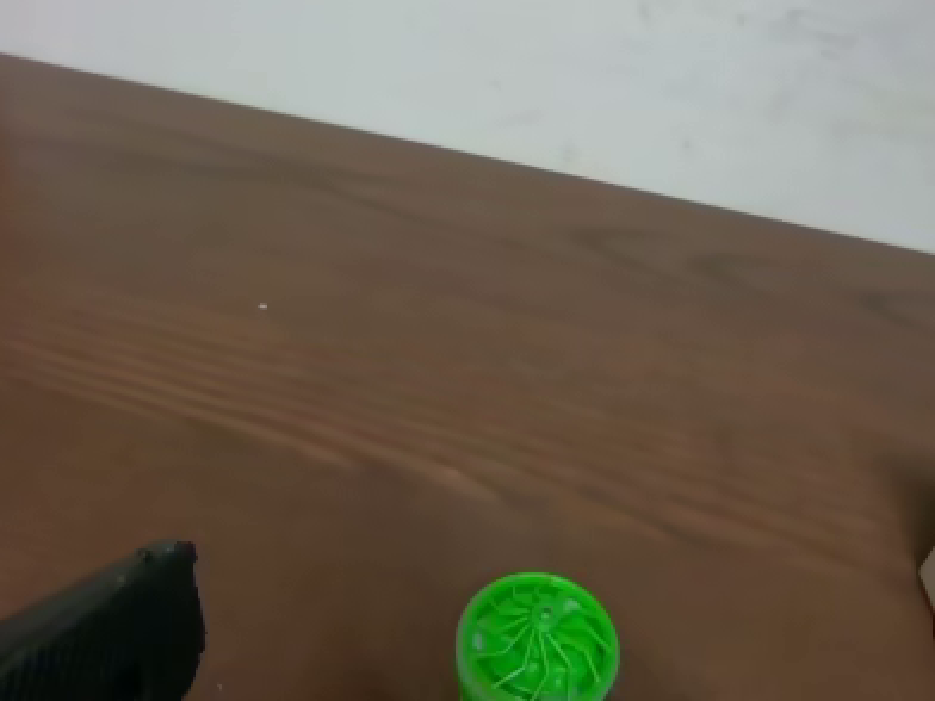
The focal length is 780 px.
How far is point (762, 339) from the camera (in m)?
0.460
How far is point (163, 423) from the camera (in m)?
0.324
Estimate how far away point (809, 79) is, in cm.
54.8
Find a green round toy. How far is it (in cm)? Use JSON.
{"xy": [535, 628], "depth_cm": 24.4}
